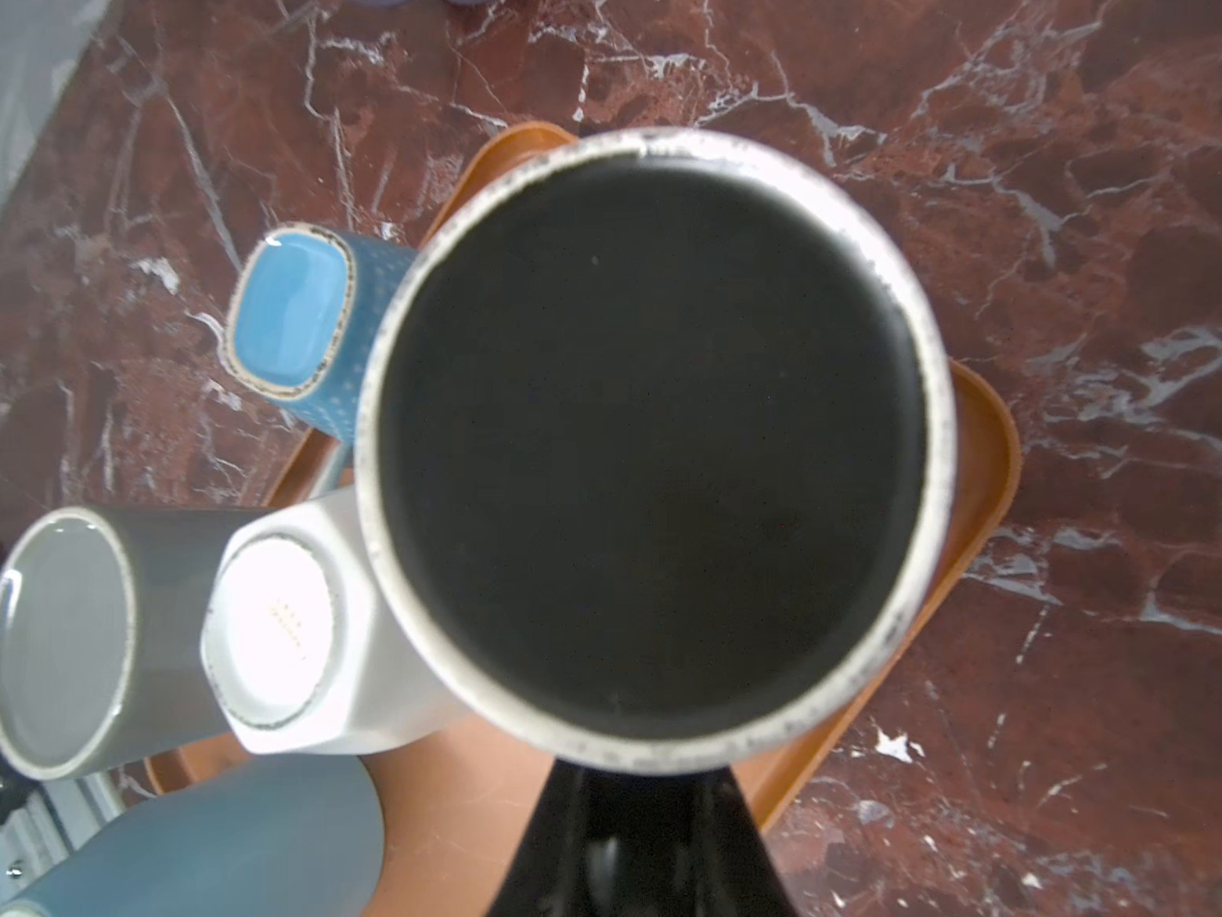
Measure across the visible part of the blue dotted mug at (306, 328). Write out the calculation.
True size ≈ 5.1 cm
Edge pixels: (280, 405), (339, 231)
Size in pixels = sqrt((339 - 280)^2 + (405 - 231)^2) = 184 px
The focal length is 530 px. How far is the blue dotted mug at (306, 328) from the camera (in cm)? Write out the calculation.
Depth = focal length * true size / size in pixels = 530 * 5.1 / 184 = 14.7 cm
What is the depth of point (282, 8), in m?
0.346
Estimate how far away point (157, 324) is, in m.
0.350
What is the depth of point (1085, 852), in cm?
16.9
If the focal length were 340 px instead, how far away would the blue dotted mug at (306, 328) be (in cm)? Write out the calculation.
Depth = focal length * true size / size in pixels = 340 * 5.1 / 184 = 9.4 cm
